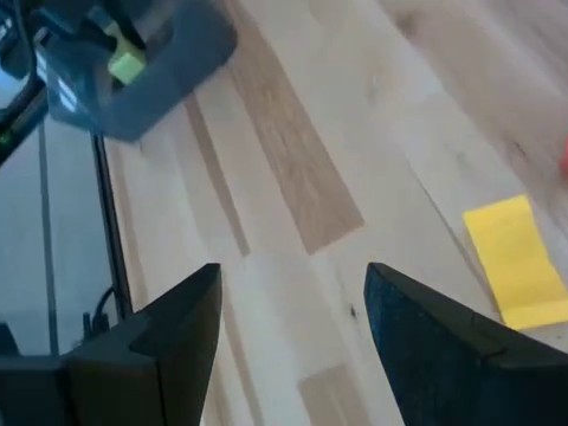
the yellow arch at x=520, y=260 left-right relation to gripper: Right
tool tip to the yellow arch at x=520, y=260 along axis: 75 mm
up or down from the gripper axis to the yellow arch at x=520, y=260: Down
